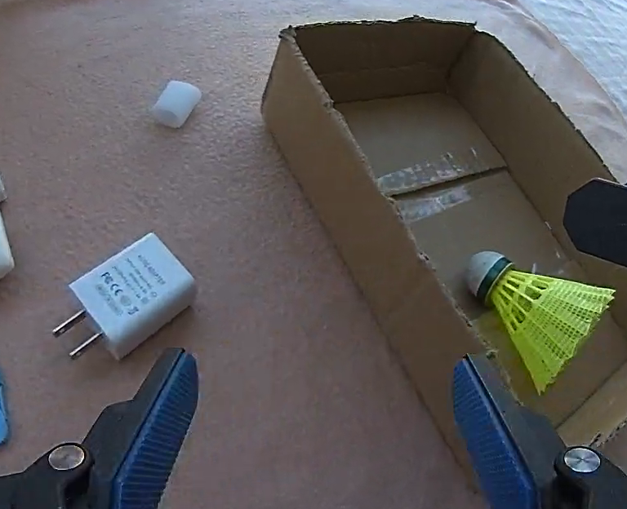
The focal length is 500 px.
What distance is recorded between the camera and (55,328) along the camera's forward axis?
202 mm

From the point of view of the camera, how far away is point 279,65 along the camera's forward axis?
258 millimetres

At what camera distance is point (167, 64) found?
304 mm

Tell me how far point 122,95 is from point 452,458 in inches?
10.82

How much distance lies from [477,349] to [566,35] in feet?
1.79

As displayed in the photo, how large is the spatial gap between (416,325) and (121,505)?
16.6cm

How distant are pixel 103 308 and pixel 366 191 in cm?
12.2

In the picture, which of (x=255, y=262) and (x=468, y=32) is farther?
(x=468, y=32)

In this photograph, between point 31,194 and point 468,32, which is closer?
point 31,194

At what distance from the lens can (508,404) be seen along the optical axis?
0.09 m

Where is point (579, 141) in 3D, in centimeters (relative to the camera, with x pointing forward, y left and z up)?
(28.8, -17.3, 7.2)

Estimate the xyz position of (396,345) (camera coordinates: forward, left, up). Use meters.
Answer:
(0.237, -0.040, -0.044)

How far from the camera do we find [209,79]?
30.7cm

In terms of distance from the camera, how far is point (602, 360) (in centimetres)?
27.4

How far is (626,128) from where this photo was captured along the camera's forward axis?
448mm

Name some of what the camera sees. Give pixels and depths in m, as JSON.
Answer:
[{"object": "shuttlecock", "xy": [544, 305], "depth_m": 0.226}]

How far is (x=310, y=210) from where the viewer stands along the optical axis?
275mm

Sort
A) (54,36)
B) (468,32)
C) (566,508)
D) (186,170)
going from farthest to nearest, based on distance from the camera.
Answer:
(468,32)
(54,36)
(186,170)
(566,508)
